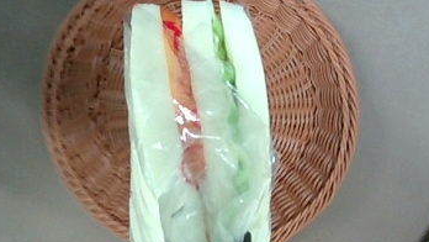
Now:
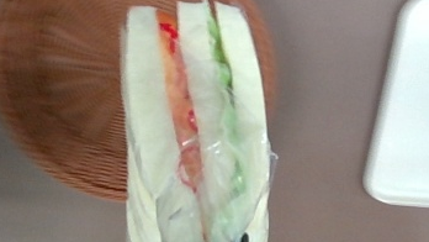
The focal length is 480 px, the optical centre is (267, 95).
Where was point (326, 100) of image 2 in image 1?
[377, 213]
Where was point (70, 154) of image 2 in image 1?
[96, 171]
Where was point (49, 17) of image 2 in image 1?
hidden
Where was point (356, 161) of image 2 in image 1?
out of view
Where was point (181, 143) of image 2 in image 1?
moved
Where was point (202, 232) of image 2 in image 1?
moved
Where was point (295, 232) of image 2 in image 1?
out of view
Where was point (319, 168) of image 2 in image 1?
out of view
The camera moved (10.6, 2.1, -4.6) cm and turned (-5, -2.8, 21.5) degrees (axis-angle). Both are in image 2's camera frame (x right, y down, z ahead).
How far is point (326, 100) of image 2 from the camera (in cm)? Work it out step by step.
Match in image 1: (377, 213)
Lens distortion: small
Without the rotation = (377, 213) rotated by (5, 2.8, -21.5) degrees = (428, 119)
Disparity in x = 428 - 326 = 102 px
Pixels from centre = 428 - 267 = 161 px
Depth = (focal length * move right - pixels from centre * move ahead) / disparity = (480 * 10.6 - 161 * (-4.6)) / 102 = (5088 - (-740.6)) / 102 = 5828.6 / 102 = 57.1 cm
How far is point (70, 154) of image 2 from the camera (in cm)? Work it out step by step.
Match in image 1: (96, 171)
Lens distortion: small
Without the rotation = (96, 171) rotated by (5, 2.8, -21.5) degrees = (155, 180)
Disparity in x = 155 - 70 = 85 px
Pixels from centre = 155 - 267 = -112 px
Depth = (focal length * move right - pixels from centre * move ahead) / disparity = (480 * 10.6 - (-112) * (-4.6)) / 85 = (5088 - 515.2) / 85 = 4572.8 / 85 = 53.8 cm
